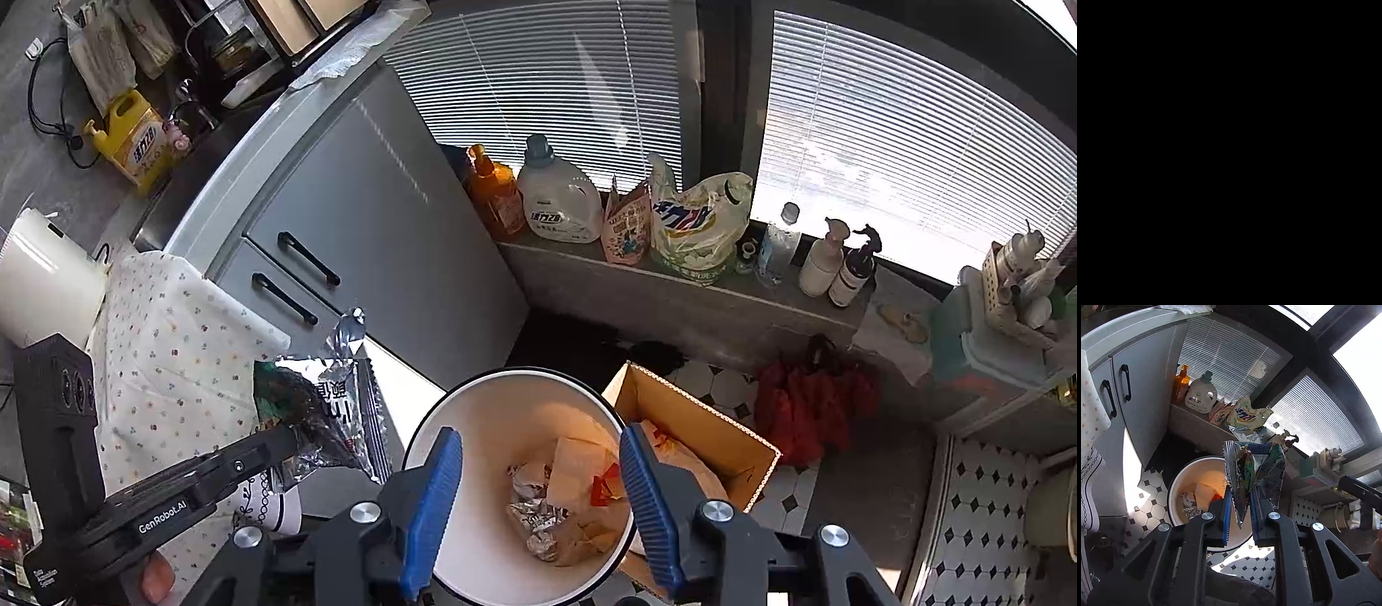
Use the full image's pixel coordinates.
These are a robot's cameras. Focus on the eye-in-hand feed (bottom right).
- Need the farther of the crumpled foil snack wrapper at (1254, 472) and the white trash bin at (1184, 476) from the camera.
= white trash bin
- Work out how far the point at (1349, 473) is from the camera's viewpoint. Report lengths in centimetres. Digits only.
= 78.3
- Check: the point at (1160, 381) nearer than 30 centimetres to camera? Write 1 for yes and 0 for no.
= 0
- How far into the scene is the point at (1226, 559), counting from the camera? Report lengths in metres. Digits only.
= 0.862
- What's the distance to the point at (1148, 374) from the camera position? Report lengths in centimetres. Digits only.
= 33.2
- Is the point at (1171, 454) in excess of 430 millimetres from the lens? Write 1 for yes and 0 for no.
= 1
